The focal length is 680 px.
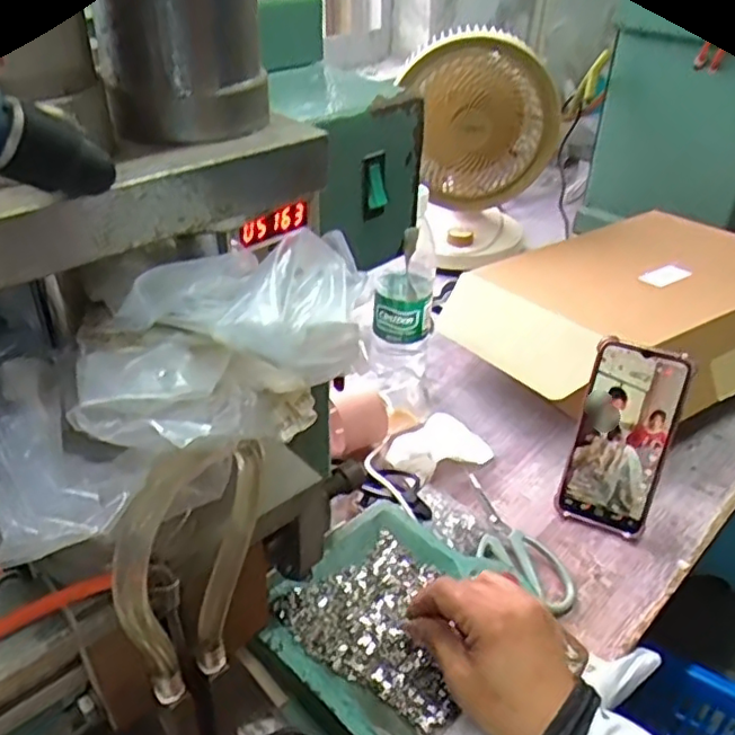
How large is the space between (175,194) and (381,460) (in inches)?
21.59

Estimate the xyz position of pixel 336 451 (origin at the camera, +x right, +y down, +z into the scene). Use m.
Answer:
(-0.031, 0.083, 0.677)

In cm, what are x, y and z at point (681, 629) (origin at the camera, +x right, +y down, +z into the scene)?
(62.6, 52.3, 136.5)

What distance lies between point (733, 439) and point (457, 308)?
36.6 cm

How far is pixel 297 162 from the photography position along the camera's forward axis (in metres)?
0.171

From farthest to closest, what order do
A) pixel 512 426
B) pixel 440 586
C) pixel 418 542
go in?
pixel 512 426, pixel 418 542, pixel 440 586

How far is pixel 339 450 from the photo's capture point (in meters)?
0.671

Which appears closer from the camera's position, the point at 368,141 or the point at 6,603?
the point at 6,603

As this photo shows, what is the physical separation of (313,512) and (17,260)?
148 millimetres

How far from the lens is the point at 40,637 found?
21.2 cm

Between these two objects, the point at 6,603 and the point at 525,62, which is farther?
the point at 525,62

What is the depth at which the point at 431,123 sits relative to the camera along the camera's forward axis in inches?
39.07

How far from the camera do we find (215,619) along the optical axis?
0.224 m

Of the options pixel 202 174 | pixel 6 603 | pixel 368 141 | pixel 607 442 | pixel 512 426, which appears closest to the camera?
pixel 202 174

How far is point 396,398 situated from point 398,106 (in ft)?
1.612

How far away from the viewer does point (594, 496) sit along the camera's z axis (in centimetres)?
62.7

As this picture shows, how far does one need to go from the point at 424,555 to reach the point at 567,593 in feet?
0.459

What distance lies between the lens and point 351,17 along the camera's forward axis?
136.5 centimetres

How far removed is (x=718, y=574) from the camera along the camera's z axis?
1447 mm

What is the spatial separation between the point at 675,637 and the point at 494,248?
2.958ft

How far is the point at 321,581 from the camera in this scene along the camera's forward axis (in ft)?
1.603

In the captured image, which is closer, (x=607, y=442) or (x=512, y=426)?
(x=607, y=442)

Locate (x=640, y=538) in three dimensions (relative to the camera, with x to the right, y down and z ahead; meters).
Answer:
(0.245, 0.153, 0.614)
